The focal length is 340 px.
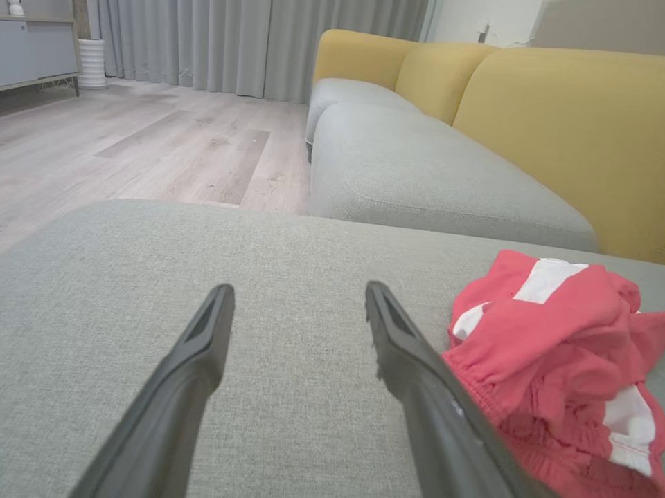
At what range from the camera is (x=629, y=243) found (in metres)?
0.724

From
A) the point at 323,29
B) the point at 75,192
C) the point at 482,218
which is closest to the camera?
the point at 482,218

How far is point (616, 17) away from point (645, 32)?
17.9cm

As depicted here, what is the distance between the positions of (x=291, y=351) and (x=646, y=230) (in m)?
0.797

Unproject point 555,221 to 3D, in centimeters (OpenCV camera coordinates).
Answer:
(44.4, -5.4, 71.5)

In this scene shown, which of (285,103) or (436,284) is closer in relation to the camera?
(436,284)

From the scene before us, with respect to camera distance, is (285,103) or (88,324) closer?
(88,324)

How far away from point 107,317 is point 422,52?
2.478 metres

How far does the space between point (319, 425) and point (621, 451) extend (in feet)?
0.543

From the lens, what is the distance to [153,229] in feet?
1.181

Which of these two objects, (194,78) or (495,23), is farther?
(194,78)

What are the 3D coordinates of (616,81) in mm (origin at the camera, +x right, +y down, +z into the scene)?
(661, -393, 839)

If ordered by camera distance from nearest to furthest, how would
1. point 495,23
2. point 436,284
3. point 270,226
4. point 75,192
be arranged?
point 436,284
point 270,226
point 75,192
point 495,23

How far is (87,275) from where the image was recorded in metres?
0.273

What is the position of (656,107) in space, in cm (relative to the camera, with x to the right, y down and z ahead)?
(64.8, -28.4, 71.9)

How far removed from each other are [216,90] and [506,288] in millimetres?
3877

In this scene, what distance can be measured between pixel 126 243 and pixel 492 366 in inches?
13.14

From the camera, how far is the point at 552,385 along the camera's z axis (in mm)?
178

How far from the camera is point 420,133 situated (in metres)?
1.089

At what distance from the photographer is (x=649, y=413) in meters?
0.213

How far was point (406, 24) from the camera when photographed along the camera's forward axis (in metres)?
3.364

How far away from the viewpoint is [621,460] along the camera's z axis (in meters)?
0.181

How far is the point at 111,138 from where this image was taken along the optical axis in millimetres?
1696
